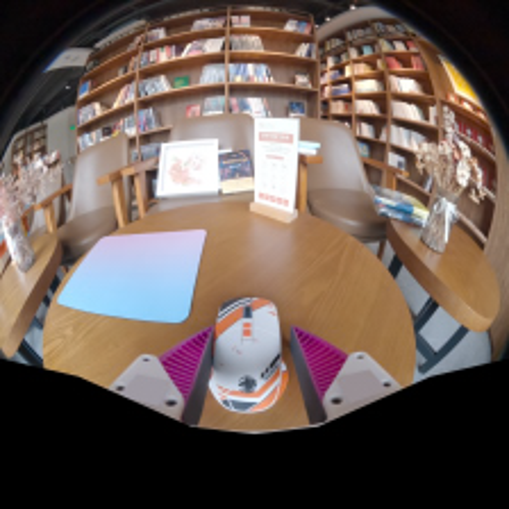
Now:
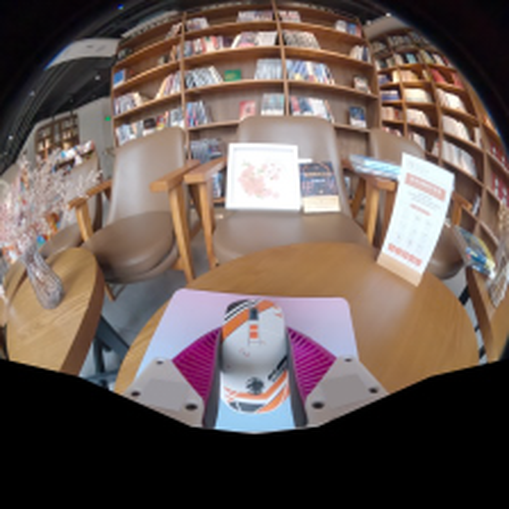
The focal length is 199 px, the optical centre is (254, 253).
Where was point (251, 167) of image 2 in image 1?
[179, 161]
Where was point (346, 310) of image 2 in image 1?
[203, 236]
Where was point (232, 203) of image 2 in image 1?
[162, 191]
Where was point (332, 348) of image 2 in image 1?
[182, 257]
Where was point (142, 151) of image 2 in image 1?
[96, 156]
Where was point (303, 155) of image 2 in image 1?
[224, 146]
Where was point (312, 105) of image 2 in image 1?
[251, 104]
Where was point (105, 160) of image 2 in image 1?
[69, 169]
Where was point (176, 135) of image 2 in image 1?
[122, 139]
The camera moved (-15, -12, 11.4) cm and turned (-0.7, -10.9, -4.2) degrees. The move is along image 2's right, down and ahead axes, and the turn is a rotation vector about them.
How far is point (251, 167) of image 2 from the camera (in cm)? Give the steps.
Match in image 1: (179, 161)
Lens distortion: too large to triangulate
Estimated depth ≈ 74.4 cm
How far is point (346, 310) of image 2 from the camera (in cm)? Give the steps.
Match in image 1: (203, 236)
Lens distortion: too large to triangulate
Estimated depth ≈ 25.0 cm
